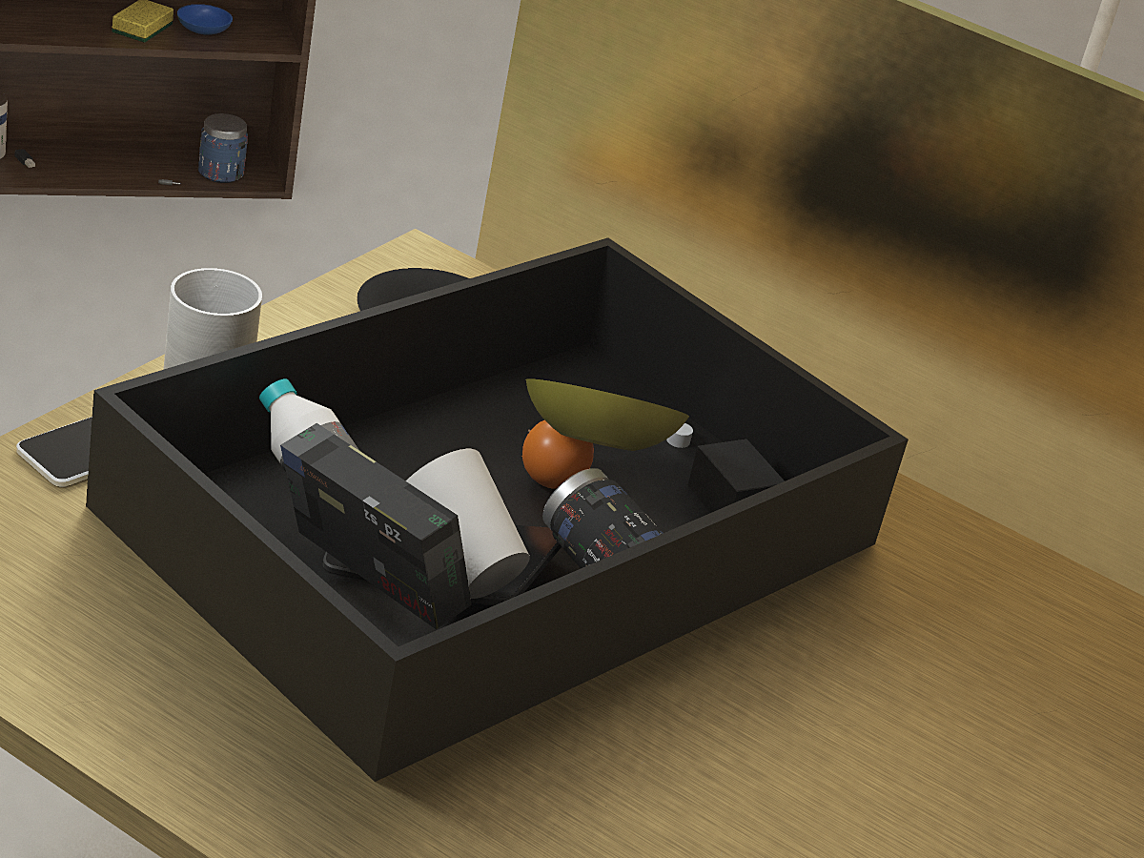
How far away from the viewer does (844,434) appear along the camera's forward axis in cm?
201.7

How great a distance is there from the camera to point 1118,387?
7.075 ft

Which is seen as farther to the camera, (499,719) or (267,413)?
(267,413)

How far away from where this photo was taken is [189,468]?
1745 mm

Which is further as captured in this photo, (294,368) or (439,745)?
(294,368)

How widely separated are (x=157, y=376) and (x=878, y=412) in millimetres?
830

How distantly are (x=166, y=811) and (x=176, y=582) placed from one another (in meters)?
0.256

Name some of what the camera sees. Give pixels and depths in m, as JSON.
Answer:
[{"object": "bowl", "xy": [603, 416], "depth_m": 1.882}, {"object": "cup", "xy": [477, 519], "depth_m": 1.762}]

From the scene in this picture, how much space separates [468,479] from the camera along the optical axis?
5.826 feet

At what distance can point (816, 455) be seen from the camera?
80.72 inches

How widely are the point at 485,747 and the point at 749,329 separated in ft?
2.627

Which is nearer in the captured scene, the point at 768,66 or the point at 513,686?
the point at 513,686

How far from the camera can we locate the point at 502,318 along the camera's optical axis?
2126mm

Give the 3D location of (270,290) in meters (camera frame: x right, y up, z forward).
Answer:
(-0.486, 0.223, 3.519)

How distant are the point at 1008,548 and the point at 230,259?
1.830m

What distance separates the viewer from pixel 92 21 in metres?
3.597

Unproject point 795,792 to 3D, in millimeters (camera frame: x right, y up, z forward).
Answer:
(177, -289, 1735)

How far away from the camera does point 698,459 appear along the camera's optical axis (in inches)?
80.32
